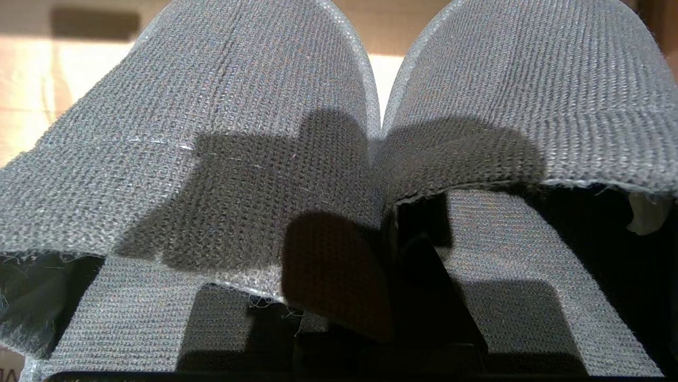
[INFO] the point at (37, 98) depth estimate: 54.4 centimetres
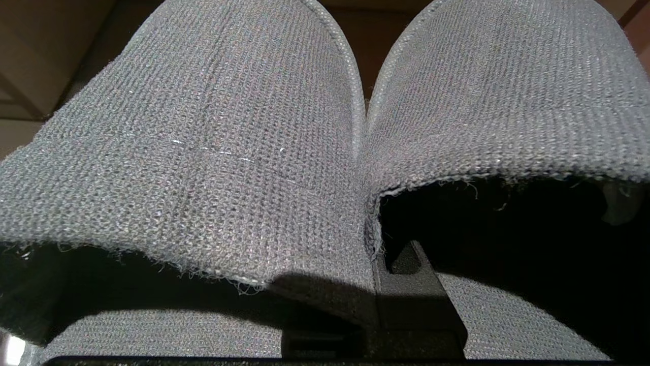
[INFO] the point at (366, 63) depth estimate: 93.5 centimetres
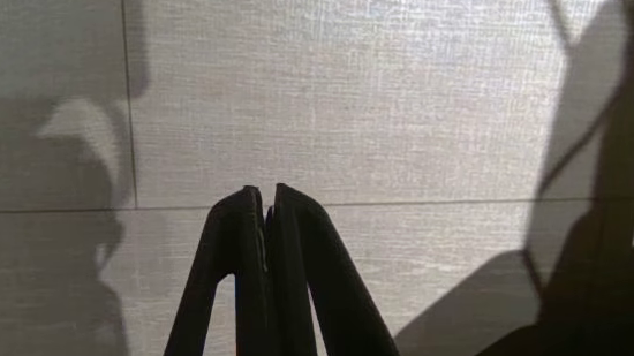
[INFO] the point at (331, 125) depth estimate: 43.9 centimetres
